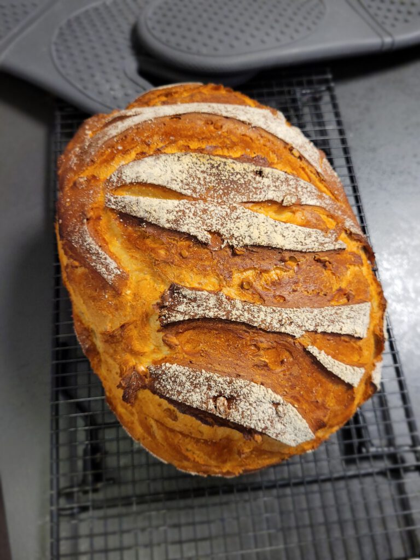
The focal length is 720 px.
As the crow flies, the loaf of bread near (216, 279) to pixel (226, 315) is 1 inch.
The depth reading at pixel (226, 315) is 18 inches.
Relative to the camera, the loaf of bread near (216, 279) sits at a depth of 19 inches.
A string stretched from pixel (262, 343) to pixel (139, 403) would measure 4 inches.
